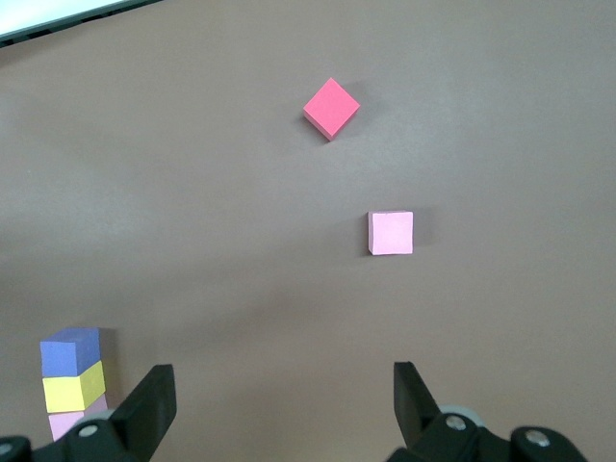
Query: Is the light pink cube at pixel column 392, row 232 more than 10cm wide, edge to edge?
Result: no
Query: Can you tell how far the red cube at pixel column 332, row 108 is from the camera? Reply in plain English.
Result: That's 54.8cm.
